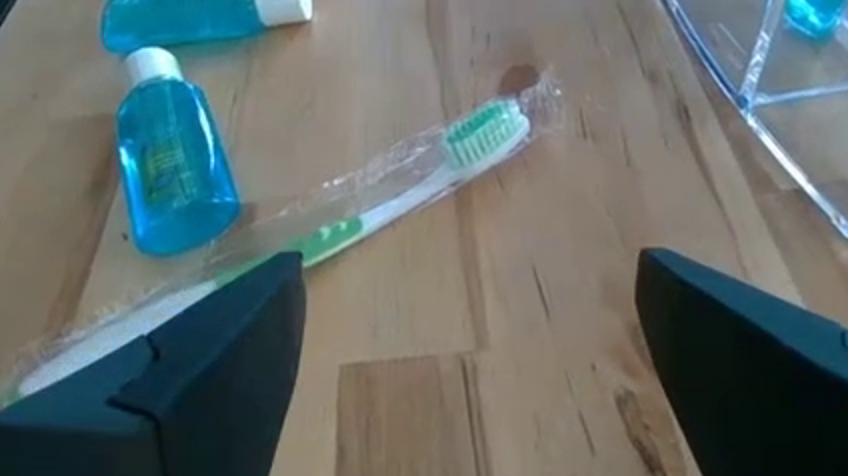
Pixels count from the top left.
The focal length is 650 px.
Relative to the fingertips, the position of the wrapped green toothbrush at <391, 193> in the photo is higher.
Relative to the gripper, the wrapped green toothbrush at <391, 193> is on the left.
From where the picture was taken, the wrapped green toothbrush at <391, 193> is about 9 in away.
